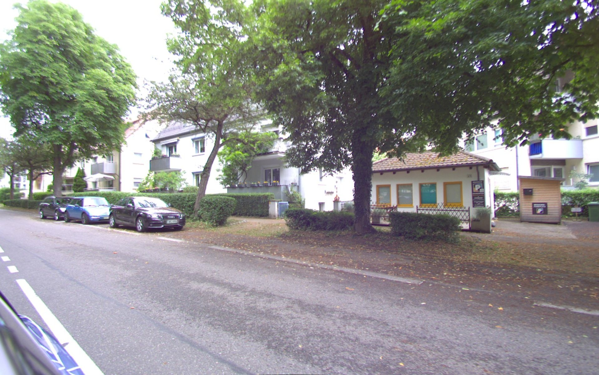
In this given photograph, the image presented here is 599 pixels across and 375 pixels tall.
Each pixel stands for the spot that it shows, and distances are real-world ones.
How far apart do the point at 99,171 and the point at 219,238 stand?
104 feet

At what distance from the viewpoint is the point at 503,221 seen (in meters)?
15.8

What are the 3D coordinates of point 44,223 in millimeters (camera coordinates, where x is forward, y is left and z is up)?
(17391, 13973, -2022)

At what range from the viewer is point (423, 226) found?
28.7 feet

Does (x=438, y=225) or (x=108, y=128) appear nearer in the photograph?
(x=438, y=225)

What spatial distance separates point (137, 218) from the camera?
41.3 feet

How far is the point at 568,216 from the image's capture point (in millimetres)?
16251

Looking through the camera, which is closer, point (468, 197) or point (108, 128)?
point (468, 197)

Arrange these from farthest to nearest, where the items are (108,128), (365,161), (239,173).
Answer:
1. (108,128)
2. (239,173)
3. (365,161)

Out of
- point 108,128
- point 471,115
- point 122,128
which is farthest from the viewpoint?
point 108,128

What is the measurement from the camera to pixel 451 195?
15162 mm

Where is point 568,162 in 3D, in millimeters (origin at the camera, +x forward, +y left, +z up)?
(19732, -17346, 1489)

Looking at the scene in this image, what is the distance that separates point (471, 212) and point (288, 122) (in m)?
9.90

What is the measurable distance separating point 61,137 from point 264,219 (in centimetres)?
1728

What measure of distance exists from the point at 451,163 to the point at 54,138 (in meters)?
26.6

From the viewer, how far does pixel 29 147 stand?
2966 cm

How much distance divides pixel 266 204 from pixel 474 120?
11.5 metres

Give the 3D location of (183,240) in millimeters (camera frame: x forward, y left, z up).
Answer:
(10164, 3626, -1716)

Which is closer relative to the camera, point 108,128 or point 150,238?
point 150,238

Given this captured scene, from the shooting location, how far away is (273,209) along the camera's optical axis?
17733 millimetres

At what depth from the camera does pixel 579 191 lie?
635 inches

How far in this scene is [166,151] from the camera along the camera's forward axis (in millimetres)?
29752

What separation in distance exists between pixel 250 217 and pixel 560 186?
15.8m
